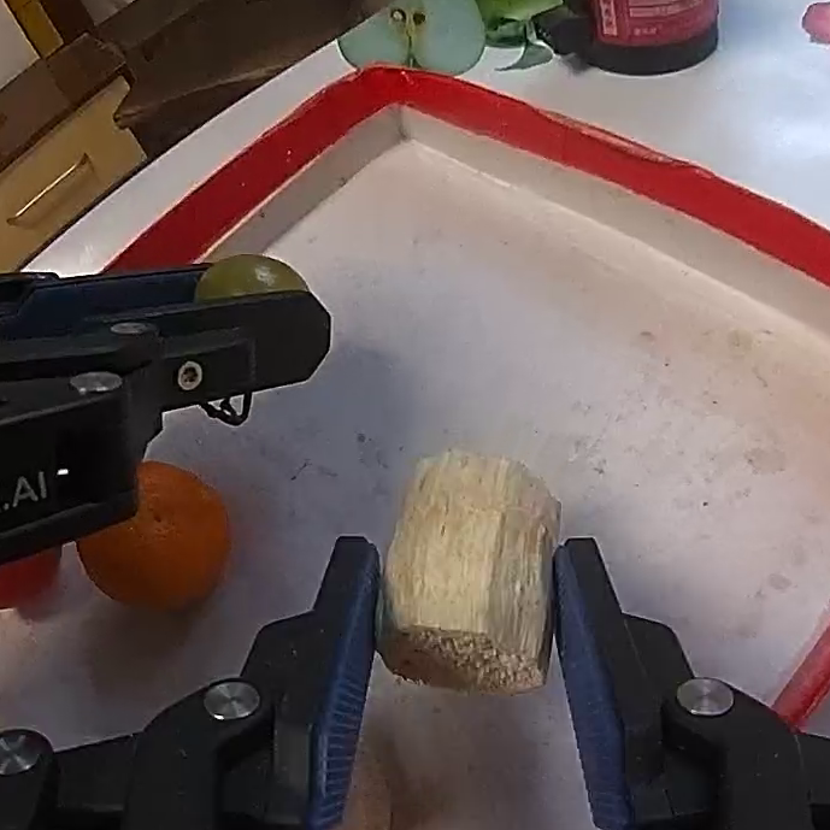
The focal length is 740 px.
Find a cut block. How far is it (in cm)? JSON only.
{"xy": [464, 596], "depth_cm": 10.7}
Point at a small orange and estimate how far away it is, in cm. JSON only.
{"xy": [163, 559], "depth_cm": 14.7}
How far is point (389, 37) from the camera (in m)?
0.27
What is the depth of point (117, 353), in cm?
10.3
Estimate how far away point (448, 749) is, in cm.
13.4
